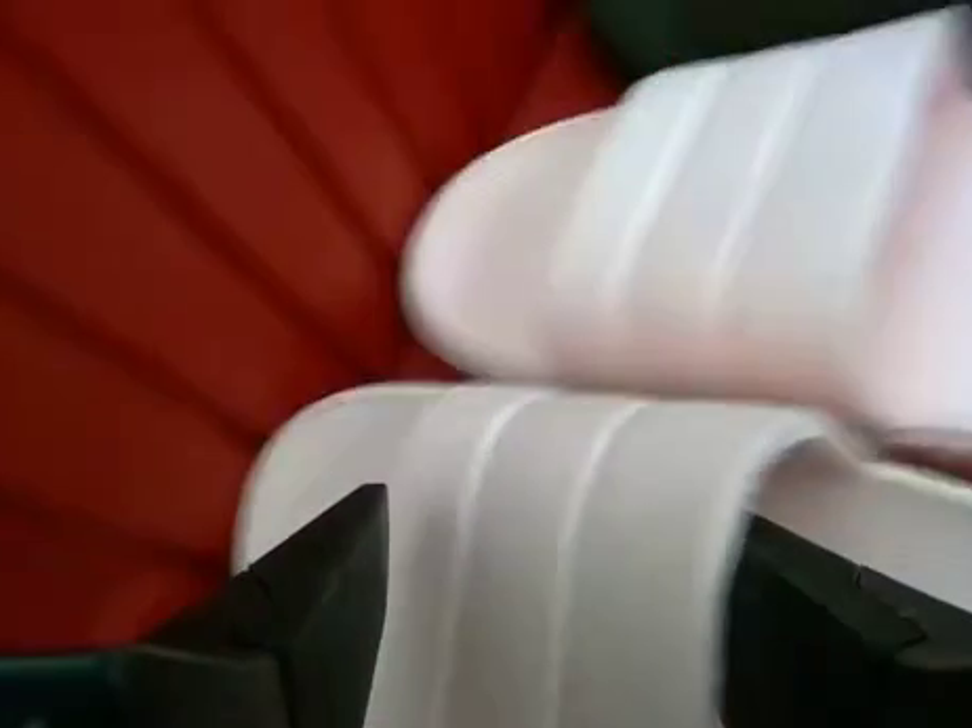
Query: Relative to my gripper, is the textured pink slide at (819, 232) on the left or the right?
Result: Right
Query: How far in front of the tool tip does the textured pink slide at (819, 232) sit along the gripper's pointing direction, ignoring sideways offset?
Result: 32 millimetres
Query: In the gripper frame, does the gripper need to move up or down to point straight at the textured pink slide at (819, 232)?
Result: Up
